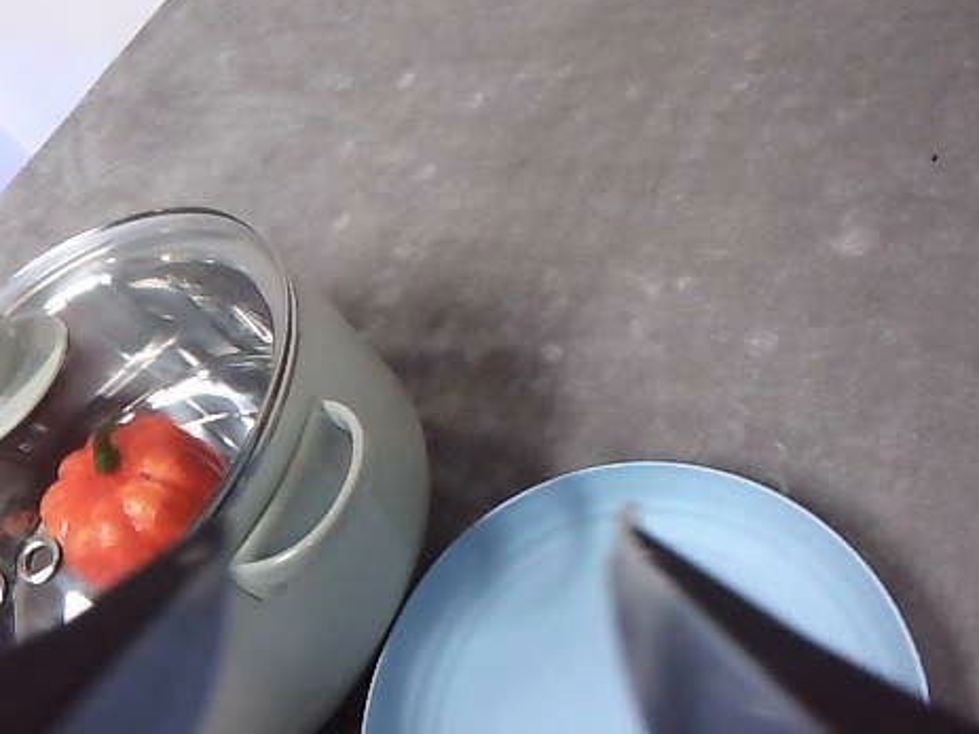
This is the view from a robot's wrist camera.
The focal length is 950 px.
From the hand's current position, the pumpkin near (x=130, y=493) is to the left.
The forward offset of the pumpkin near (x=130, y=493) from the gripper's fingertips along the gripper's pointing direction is 0.238m.
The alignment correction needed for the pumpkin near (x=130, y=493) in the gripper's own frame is 0.122m to the left and 0.125m down.
